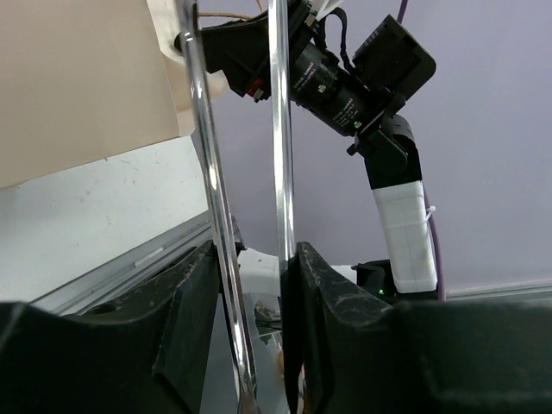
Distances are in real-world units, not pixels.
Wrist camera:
How far do you reckon the spot at (362, 210) is from the spot at (254, 87)?
=> roughly 506 mm
Give me the depth of the spot at (362, 210).
=> roughly 766 mm
Which of these two is further from the camera: the spot at (99, 33), the spot at (197, 323)?
=> the spot at (99, 33)
I'd like the distance from the camera to the spot at (254, 87).
=> roughly 328 mm
